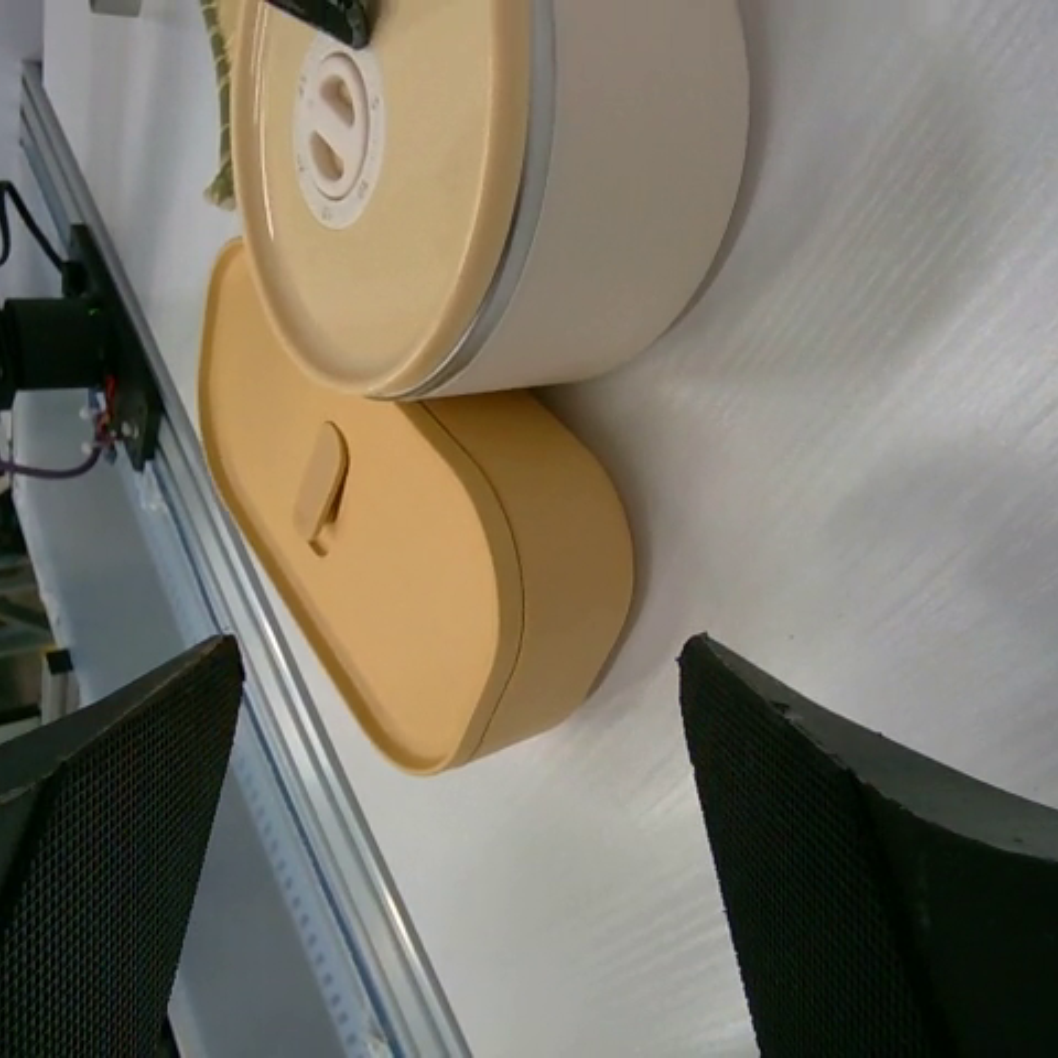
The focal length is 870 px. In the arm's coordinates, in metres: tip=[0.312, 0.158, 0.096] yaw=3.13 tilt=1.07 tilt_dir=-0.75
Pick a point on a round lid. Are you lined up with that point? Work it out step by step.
Round lid: pixel (380, 155)
Spot straight below the gripper: (750, 574)
Gap right in the picture: about -0.051 m
Gap up in the picture: about 0.089 m
Picture right, in the arm's axes = (cos(yaw), sin(yaw)) = (cos(3.13), sin(3.13)) = (-1.000, 0.012)
Picture up, in the arm's axes = (-sin(yaw), cos(yaw)) = (-0.012, -1.000)
Move = gap right * picture right + gap up * picture up = -0.051 * (-1.000, 0.012) + 0.089 * (-0.012, -1.000) = (0.050, -0.090) m
Target = tip + move = (0.312, 0.158) + (0.050, -0.090) = (0.362, 0.068) m
Length of the move = sqrt(0.050^2 + (-0.090)^2) = 0.103 m
Lined up (within 0.02 m)? 0.103 >= 0.02, so no
